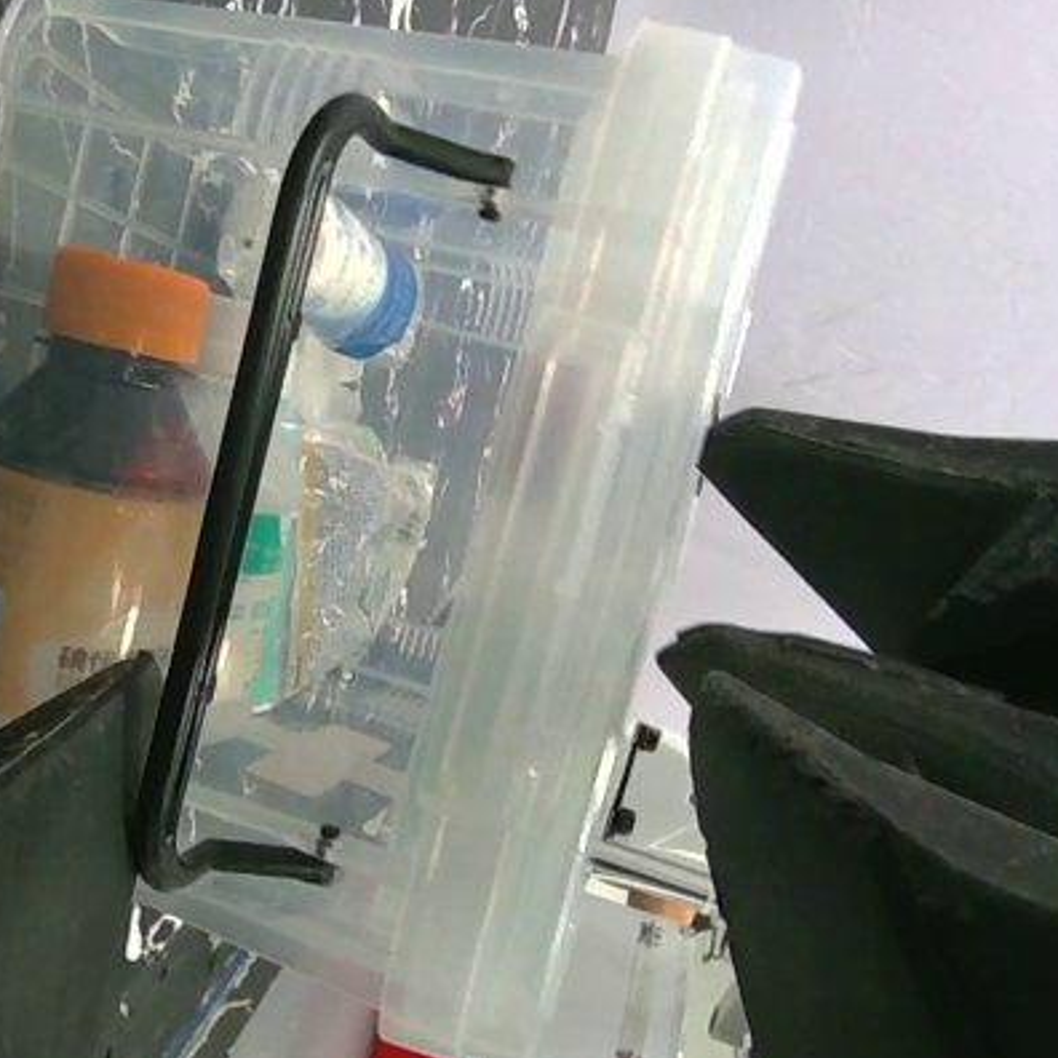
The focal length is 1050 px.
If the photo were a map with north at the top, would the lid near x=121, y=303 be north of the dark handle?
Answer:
no
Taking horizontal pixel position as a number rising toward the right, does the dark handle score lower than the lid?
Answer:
no
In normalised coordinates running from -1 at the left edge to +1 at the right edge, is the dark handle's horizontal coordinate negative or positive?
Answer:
negative
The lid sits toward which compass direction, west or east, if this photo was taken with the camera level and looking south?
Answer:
east
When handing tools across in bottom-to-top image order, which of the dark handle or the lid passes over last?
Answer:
the dark handle
